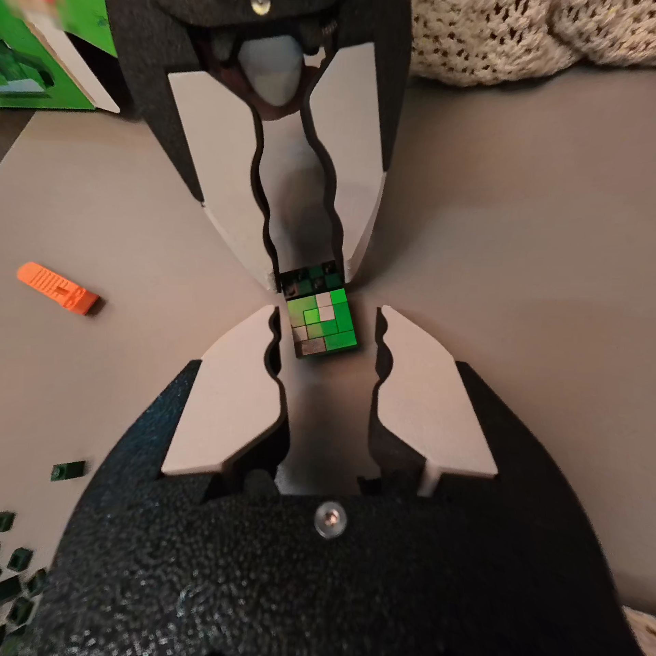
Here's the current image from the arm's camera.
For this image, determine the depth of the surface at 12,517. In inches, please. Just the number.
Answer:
5.7
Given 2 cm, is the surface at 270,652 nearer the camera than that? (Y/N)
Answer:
N.
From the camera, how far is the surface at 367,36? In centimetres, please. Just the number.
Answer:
9.5
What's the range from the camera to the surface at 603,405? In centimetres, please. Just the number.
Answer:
13.1
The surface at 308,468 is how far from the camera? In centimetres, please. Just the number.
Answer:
13.8
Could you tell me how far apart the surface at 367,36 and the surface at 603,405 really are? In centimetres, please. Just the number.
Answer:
18.4
